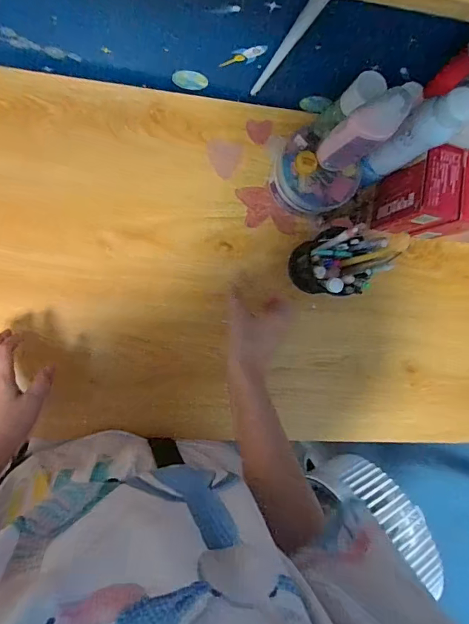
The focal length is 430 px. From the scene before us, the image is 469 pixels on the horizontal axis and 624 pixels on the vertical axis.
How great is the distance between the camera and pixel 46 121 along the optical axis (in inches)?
24.34

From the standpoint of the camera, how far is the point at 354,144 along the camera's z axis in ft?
1.64

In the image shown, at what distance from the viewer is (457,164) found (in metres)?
0.56

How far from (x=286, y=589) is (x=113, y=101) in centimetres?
64.4

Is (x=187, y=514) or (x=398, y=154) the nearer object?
(x=187, y=514)

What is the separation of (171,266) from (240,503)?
391 mm

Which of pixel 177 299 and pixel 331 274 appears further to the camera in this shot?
pixel 177 299

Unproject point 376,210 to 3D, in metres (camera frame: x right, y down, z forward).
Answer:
(0.225, -0.162, 0.669)

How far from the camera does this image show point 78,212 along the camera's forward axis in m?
0.62

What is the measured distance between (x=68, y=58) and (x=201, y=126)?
0.20 m

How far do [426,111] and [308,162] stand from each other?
0.17 m

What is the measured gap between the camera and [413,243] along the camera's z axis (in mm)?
707

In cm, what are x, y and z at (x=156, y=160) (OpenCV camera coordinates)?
(-11.8, -22.7, 62.9)

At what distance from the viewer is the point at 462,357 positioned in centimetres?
81.9

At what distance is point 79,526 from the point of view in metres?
0.29

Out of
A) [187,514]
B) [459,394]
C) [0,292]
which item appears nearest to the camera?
[187,514]

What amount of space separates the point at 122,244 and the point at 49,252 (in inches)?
4.01

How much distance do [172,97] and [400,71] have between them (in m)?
0.33

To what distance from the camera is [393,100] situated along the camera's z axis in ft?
1.36

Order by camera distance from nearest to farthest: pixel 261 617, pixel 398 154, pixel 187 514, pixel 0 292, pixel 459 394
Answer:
pixel 261 617
pixel 187 514
pixel 398 154
pixel 0 292
pixel 459 394

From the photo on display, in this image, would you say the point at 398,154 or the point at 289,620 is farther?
the point at 398,154

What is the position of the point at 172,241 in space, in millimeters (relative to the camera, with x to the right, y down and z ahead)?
(-91, -106, 629)

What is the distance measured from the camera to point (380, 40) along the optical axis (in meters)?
0.53
